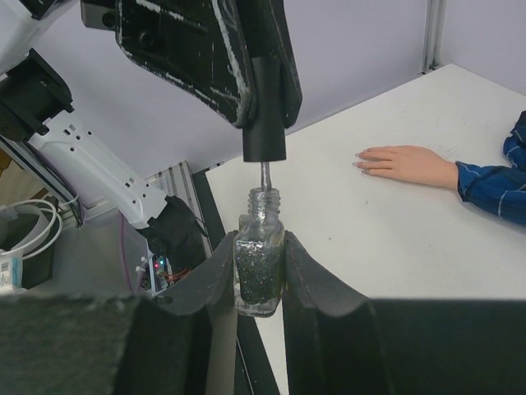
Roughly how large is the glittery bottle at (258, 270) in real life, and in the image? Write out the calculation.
True size ≈ 4.7 cm
Edge pixels: (258, 316), (260, 188)
Size in the image = √((260 − 258)² + (316 − 188)²) = 128 px
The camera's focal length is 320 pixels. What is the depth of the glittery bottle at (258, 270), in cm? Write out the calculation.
Distance from the camera = focal length × true size / size in the image = 320 × 4.7 / 128 = 11.8 cm
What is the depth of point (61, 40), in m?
0.588
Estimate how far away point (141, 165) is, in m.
0.816
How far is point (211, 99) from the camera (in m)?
0.121
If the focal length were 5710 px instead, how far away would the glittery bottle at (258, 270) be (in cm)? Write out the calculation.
Distance from the camera = focal length × true size / size in the image = 5710 × 4.7 / 128 = 209.7 cm
